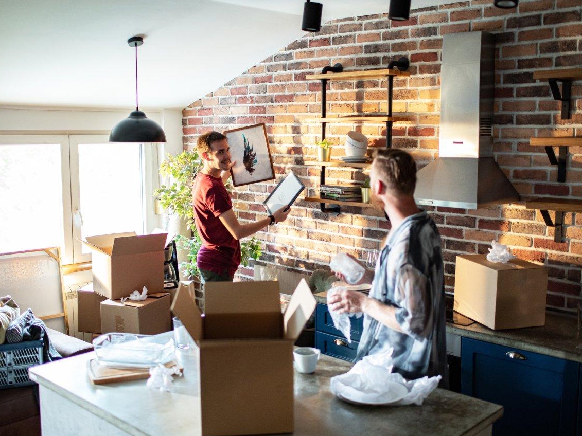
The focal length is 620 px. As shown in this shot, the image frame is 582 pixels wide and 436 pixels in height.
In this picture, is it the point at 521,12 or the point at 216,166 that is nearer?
the point at 521,12

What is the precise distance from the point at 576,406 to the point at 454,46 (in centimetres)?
190

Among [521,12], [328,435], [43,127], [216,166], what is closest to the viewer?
[328,435]

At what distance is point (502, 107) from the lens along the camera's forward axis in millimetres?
3347

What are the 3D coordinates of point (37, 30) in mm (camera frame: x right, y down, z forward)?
(-1362, -1007, 3315)

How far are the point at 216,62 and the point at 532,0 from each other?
221cm

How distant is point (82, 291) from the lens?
4.42 meters

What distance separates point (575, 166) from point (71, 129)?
3.52 meters

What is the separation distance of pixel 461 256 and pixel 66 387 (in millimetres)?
2019

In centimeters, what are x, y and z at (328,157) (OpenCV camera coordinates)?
(25, -41, 410)

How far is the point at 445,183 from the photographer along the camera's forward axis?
329cm

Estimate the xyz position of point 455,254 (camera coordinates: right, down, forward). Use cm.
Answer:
(97, 22, 362)

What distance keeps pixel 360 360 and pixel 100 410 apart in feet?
2.91

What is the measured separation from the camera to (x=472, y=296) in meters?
3.09

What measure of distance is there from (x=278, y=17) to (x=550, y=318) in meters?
2.46

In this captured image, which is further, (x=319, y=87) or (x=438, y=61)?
(x=319, y=87)

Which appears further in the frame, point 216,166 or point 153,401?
point 216,166

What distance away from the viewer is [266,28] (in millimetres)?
4106

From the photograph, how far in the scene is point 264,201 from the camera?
4352mm

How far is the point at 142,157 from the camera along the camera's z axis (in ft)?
17.3

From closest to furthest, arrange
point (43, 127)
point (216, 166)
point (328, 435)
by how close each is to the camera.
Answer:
point (328, 435) < point (216, 166) < point (43, 127)

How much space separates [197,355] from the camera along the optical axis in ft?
5.60

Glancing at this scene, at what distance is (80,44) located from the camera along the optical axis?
362cm
